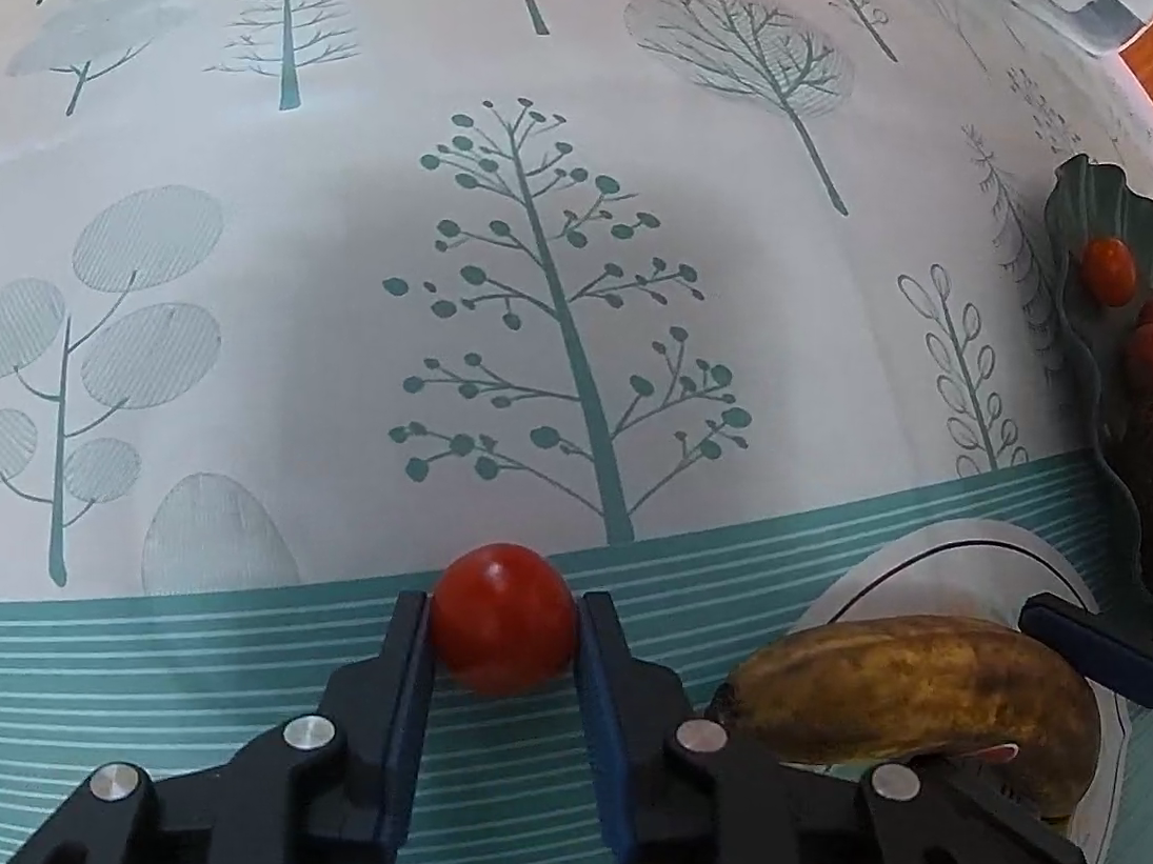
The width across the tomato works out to 0.026 metres.
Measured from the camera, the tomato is 0.108 metres away.
